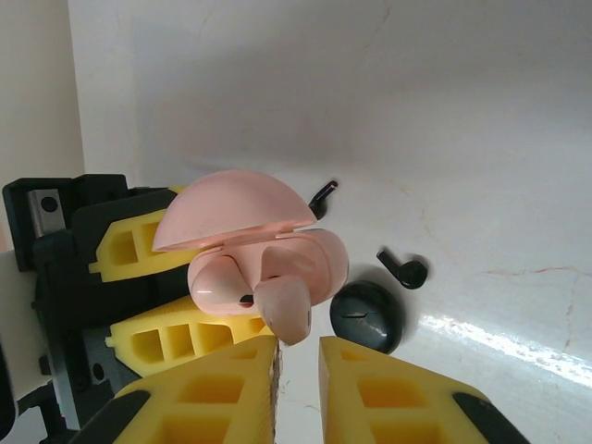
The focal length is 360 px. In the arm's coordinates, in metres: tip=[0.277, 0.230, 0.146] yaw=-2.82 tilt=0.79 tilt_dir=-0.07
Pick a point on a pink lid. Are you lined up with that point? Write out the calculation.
Pink lid: pixel (231, 208)
Where the gripper would land if lowered vertically: (472, 252)
Error right in the picture ~ -0.016 m
Error up in the picture ~ 0.037 m
Picture right, in the arm's axes = (cos(yaw), sin(yaw)) = (cos(-2.82), sin(-2.82)) = (-0.949, -0.316)
Picture up, in the arm's axes = (-sin(yaw), cos(yaw)) = (0.316, -0.949)
Move = error right * picture right + error up * picture up = -0.016 * (-0.949, -0.316) + 0.037 * (0.316, -0.949) = (0.027, -0.030) m
New position = tip + move = (0.277, 0.230) + (0.027, -0.030) = (0.304, 0.200) m
Length of the move = sqrt(0.027**2 + (-0.030)**2) = 0.040 m
Lined up (within 0.02 m)? 0.040 >= 0.02, so no
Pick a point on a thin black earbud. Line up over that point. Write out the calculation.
Thin black earbud: pixel (321, 194)
Where the gripper would land if lowered vertically: (472, 252)
Error right in the picture ~ -0.098 m
Error up in the picture ~ 0.022 m
Picture right, in the arm's axes = (cos(yaw), sin(yaw)) = (cos(-2.82), sin(-2.82)) = (-0.949, -0.316)
Picture up, in the arm's axes = (-sin(yaw), cos(yaw)) = (0.316, -0.949)
Move = error right * picture right + error up * picture up = -0.098 * (-0.949, -0.316) + 0.022 * (0.316, -0.949) = (0.100, 0.010) m
New position = tip + move = (0.277, 0.230) + (0.100, 0.010) = (0.377, 0.240) m
Length of the move = sqrt(0.100**2 + 0.010**2) = 0.100 m
Lined up already (within 0.02 m)? 0.100 >= 0.02, so no
